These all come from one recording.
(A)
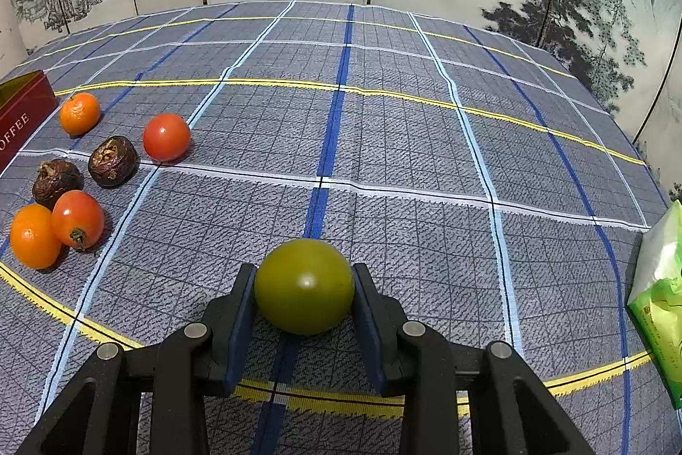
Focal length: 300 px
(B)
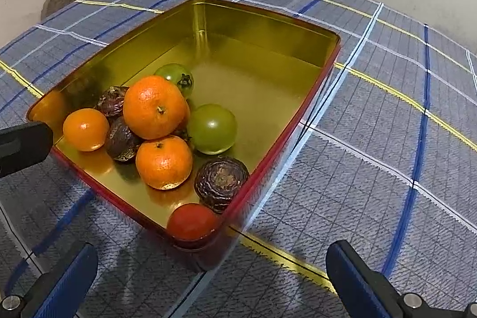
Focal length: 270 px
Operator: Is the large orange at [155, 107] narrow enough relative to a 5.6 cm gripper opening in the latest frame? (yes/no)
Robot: yes
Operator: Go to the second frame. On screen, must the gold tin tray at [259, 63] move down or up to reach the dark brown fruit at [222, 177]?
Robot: down
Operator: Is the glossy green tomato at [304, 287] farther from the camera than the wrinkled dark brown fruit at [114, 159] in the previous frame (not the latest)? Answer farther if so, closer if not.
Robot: closer
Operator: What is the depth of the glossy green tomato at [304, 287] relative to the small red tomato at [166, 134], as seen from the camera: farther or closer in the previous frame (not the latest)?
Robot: closer
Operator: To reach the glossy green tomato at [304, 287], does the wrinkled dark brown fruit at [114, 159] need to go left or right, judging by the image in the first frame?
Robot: right
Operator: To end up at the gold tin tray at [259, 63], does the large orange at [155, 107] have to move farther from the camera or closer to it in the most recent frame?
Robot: farther
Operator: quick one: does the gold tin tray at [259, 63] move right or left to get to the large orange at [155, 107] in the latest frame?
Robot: left
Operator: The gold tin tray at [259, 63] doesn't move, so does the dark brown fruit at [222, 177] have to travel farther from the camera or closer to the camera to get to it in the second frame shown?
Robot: farther
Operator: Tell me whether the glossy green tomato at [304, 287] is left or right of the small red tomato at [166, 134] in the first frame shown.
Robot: right
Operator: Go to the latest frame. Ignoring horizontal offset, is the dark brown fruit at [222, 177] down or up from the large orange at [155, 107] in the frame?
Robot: down
